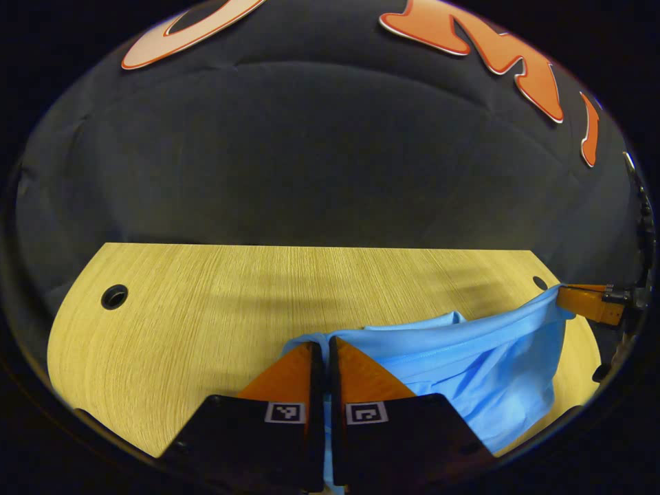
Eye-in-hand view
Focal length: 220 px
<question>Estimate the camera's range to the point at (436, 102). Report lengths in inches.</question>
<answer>Looks like 7.0 in.</answer>
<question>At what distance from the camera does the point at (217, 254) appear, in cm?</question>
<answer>It's about 31.0 cm away.</answer>
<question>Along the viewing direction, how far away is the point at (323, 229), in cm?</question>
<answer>31.4 cm, roughly.</answer>
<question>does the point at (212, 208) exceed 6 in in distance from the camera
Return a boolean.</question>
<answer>true</answer>
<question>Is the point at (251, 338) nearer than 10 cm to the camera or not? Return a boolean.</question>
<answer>false</answer>
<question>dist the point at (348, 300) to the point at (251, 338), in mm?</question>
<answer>My estimate is 131 mm.</answer>
